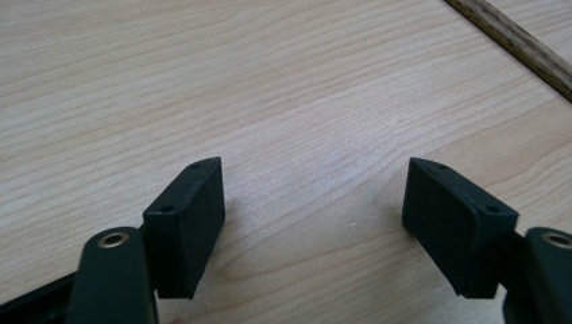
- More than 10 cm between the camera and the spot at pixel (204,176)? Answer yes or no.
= no
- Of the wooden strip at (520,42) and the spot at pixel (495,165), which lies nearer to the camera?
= spot at pixel (495,165)
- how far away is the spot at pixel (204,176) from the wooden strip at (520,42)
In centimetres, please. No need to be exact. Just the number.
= 17
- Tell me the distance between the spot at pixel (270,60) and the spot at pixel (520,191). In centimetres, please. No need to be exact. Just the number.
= 12
